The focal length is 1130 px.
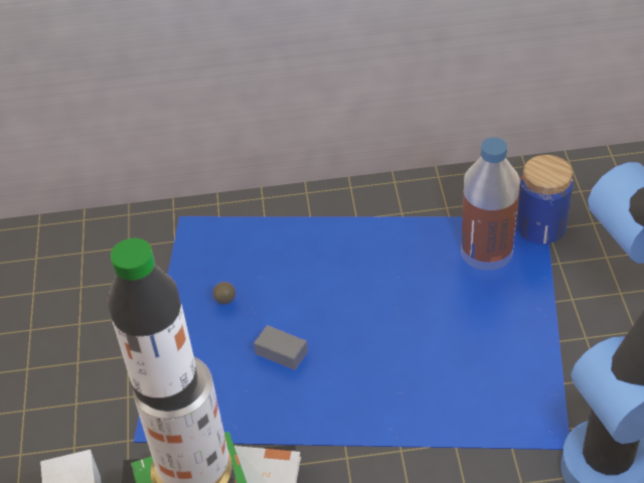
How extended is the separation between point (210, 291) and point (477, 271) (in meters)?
0.33

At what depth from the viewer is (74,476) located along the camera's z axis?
1.18 meters

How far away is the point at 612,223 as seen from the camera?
44.16 inches

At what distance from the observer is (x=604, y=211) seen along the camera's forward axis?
1130mm

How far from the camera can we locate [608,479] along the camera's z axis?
45.52 inches

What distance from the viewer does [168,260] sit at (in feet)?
4.76

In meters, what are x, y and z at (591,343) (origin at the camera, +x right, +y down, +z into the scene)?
(0.316, 0.120, 1.321)

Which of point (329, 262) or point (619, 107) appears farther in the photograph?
point (619, 107)

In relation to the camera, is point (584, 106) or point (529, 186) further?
point (584, 106)

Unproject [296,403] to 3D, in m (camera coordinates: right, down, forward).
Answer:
(-0.029, 0.184, 1.286)

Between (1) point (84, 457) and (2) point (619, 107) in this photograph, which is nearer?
(1) point (84, 457)

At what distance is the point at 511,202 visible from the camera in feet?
4.37

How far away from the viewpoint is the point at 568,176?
1.36 meters

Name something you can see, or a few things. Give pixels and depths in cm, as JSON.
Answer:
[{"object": "ball", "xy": [223, 293], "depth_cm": 137.3}, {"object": "can", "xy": [187, 435], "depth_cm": 93.9}, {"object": "bottle", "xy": [150, 327], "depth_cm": 84.5}]

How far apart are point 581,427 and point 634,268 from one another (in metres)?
0.28

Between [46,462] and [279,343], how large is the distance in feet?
0.96

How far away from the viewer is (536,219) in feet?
4.58

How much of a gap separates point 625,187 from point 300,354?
42.4 cm
